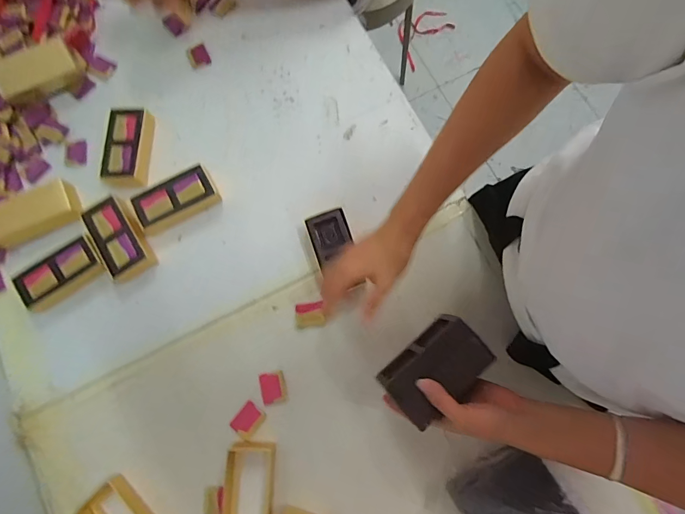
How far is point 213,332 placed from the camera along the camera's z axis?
1.674 feet

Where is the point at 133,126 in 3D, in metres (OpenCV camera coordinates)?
(-0.311, -0.195, 0.543)

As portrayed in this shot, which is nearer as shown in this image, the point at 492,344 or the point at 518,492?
the point at 518,492

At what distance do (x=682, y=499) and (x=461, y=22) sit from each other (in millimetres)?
1578

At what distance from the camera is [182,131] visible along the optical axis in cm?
55.8

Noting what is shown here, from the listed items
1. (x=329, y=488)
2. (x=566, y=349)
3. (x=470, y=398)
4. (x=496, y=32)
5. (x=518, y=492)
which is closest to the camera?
(x=566, y=349)

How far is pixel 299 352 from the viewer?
501mm

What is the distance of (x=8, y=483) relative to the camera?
46.9 centimetres

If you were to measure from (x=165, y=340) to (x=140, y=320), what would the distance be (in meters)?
0.044

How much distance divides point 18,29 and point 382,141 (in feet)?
1.998

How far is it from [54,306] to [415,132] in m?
0.571

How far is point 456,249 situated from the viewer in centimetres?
52.9

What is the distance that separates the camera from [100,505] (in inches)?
17.90

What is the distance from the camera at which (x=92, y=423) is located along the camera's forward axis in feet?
1.610

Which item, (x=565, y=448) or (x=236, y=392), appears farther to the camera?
(x=236, y=392)

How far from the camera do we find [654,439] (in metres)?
0.318

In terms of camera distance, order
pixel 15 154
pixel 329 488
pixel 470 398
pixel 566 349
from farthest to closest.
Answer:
pixel 15 154 → pixel 329 488 → pixel 470 398 → pixel 566 349

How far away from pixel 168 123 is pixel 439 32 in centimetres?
124.3

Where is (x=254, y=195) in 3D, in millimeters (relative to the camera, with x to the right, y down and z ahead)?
(-132, -93, 549)

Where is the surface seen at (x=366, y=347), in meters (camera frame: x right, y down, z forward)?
(0.033, 0.126, 0.505)

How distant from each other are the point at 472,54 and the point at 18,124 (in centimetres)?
140.7

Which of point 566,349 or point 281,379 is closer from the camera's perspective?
point 566,349

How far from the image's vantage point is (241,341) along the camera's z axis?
0.505m
